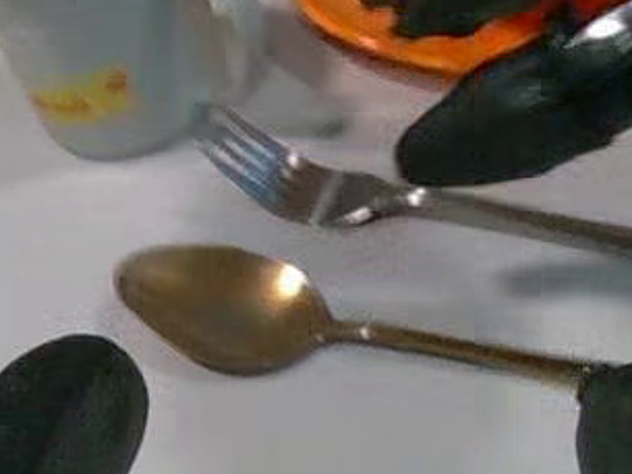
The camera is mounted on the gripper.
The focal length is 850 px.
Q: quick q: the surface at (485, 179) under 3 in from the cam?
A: No
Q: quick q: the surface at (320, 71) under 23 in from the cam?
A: Yes
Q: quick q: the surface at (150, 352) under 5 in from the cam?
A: No
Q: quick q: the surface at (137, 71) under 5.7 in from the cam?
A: No
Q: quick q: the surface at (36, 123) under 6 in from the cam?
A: No
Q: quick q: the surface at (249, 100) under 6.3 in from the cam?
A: No
